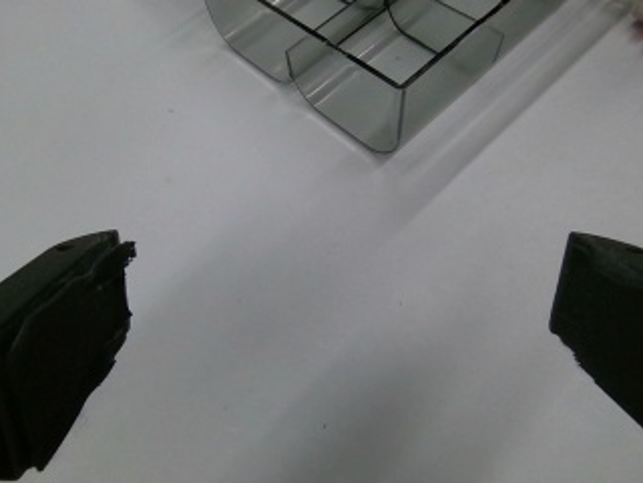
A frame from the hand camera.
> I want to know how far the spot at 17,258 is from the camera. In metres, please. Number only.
0.180
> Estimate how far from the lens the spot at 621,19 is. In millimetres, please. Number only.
204
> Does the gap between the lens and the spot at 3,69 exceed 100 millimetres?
Yes.
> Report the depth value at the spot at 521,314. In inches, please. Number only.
6.0
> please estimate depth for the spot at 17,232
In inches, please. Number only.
7.3
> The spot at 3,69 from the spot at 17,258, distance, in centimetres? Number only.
12.4
